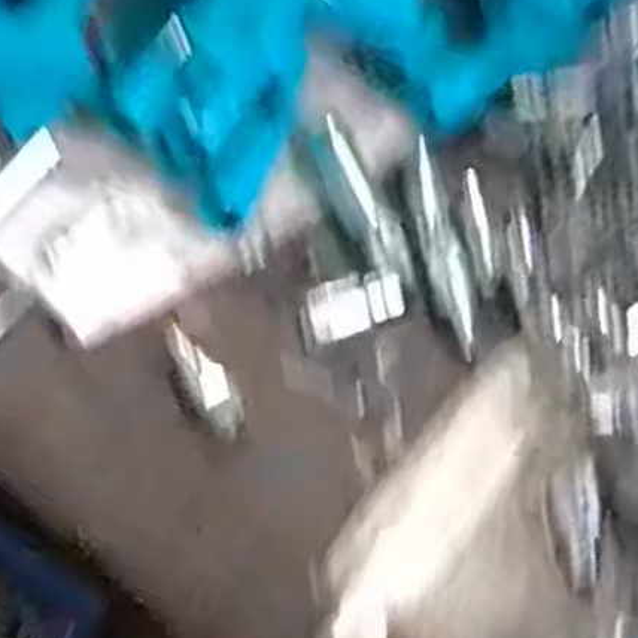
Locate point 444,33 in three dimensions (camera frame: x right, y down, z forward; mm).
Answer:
(66, -151, 593)

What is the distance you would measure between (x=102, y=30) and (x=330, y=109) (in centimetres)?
13.1

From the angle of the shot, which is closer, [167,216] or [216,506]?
[216,506]

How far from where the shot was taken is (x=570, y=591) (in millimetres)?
456

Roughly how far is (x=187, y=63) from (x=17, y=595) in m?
0.64

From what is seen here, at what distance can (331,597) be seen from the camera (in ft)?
1.46

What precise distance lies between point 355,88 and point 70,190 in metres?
0.17

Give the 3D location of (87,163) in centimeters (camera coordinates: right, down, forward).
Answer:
(-12.7, -8.4, 55.9)

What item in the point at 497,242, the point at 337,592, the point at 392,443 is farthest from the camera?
the point at 497,242

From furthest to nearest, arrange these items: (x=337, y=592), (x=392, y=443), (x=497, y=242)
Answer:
(x=497, y=242)
(x=392, y=443)
(x=337, y=592)

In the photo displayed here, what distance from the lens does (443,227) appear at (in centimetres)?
55.3

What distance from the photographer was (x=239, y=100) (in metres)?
0.54

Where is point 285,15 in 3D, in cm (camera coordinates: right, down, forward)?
(-1.9, -15.0, 54.1)

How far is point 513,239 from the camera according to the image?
0.55 meters

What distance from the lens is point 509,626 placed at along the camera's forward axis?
447 millimetres

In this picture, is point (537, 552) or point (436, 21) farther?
point (436, 21)

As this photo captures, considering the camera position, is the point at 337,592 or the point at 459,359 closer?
the point at 337,592

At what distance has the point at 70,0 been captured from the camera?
0.53 m

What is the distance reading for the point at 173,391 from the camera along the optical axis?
0.49 meters

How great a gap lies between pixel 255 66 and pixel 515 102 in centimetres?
14.6

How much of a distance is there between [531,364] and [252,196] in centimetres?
16.6

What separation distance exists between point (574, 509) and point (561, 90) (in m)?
0.24

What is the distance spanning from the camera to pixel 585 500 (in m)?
0.48
